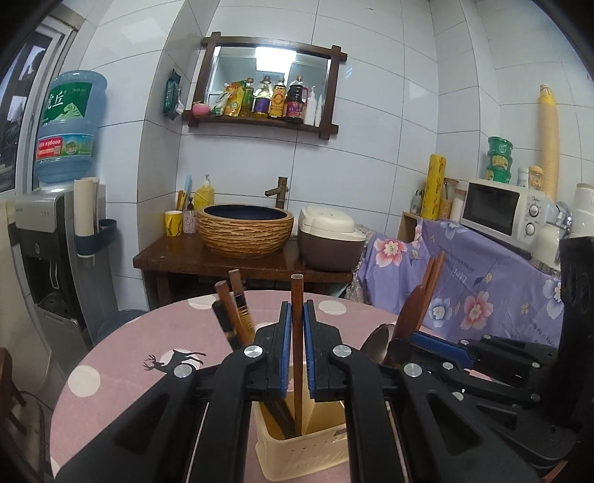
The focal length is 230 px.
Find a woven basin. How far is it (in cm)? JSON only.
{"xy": [245, 232], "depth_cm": 71.9}
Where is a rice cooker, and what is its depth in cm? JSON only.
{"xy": [330, 237], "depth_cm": 70.4}
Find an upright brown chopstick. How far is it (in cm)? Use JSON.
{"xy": [297, 297], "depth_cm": 11.3}
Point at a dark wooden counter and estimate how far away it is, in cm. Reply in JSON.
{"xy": [178, 260], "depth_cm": 69.4}
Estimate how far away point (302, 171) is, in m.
1.102
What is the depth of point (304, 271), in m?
0.758
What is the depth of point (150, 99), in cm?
54.4
